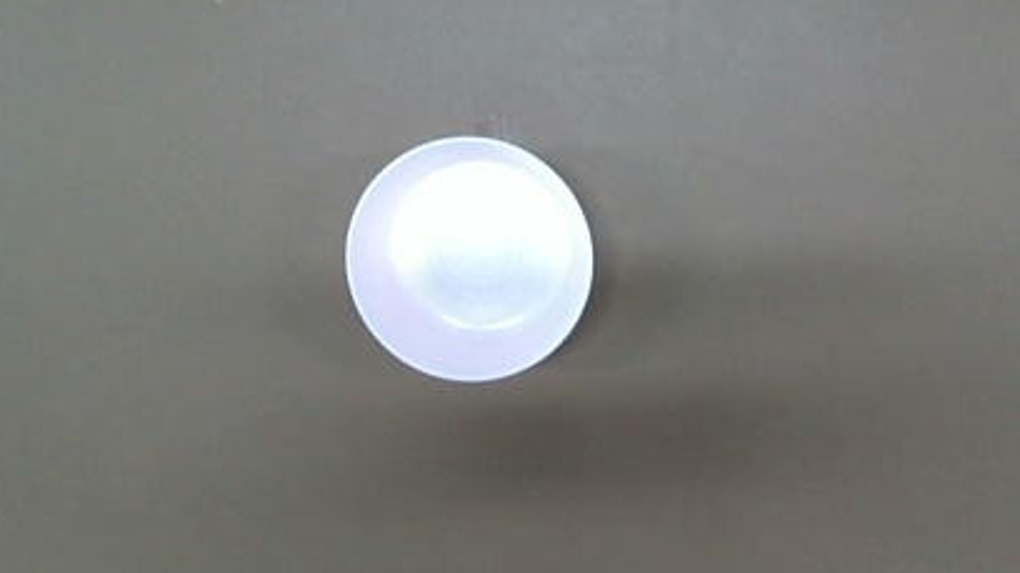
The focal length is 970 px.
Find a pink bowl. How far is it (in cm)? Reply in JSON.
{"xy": [471, 261], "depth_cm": 51.1}
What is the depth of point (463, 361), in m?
0.49
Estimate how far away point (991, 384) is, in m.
0.52
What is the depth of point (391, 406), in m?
0.52
